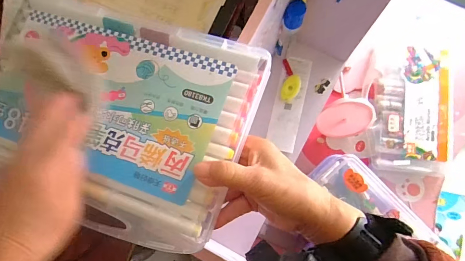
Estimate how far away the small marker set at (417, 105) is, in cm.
62.7
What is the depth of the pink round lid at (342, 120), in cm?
58.7
